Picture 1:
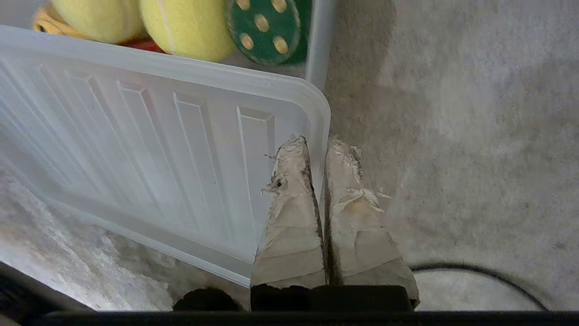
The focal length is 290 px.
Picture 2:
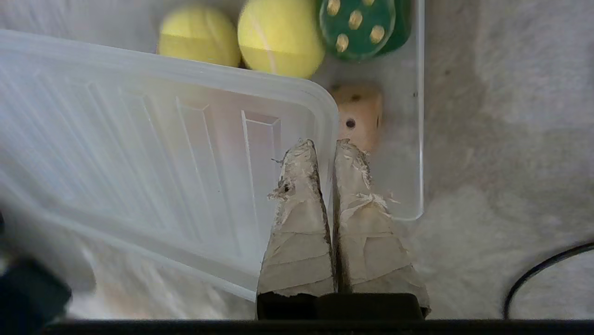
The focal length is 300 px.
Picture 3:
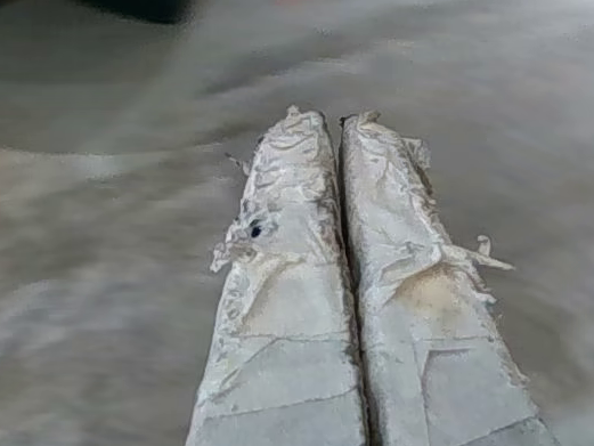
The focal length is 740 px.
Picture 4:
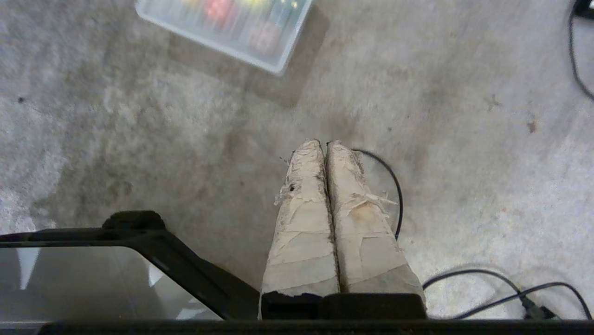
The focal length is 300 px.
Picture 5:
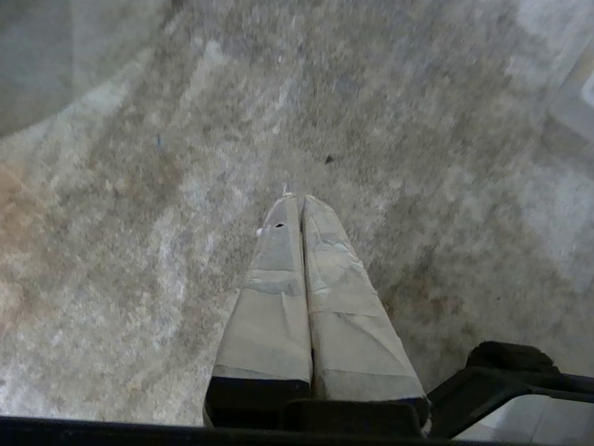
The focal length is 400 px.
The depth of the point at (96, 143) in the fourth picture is 583 millimetres.
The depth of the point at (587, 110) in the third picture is 1003 millimetres.
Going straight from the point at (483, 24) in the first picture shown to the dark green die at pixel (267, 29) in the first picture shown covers 126 millimetres.
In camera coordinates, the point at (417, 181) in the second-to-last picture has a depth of 543 millimetres.
